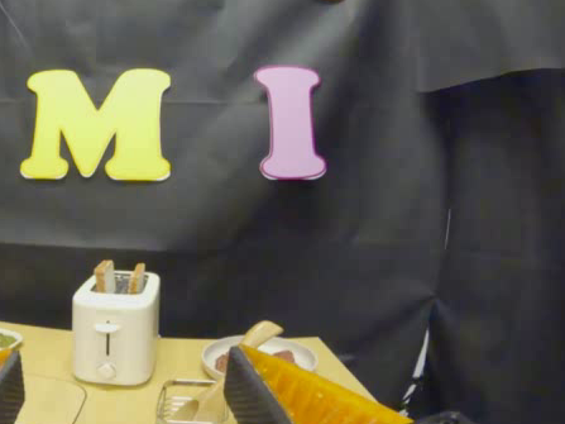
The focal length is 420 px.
Input: distance from the wooden spoon @ 258,333 to the toaster @ 114,328 (centimetres)?
Output: ~21.9 cm.
Input: distance from the spot at 389,60 to the spot at 201,37 (centimetres)?
Output: ~49.8 cm.
Input: distance from the spot at 306,166 to the spot at 324,25 (centimetres)?
Output: ~41.4 cm.
Input: distance from the spot at 15,22 to the spot at 272,203 (centimetres)?
Output: ~80.7 cm.
Input: how far away is the toaster @ 114,328 from the camera in this shot
(Unit: centimetres)
Output: ~50.2 cm.
